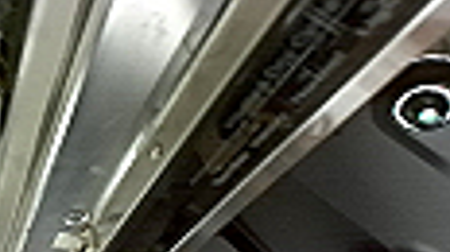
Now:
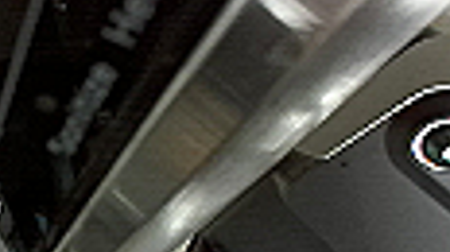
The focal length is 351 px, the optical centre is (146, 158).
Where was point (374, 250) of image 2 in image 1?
[368, 203]
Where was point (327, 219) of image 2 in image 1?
[326, 180]
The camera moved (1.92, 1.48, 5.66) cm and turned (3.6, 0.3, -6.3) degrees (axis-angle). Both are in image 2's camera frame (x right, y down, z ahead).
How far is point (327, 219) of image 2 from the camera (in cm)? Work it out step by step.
In image 1: (326, 180)
Lens distortion: small
Without the rotation = (326, 180) rotated by (-3.6, -0.3, 6.3) degrees = (320, 222)
Shift in x = 320 - 327 = -7 px, too small to triangulate
Depth by eye ~ 42.1 cm
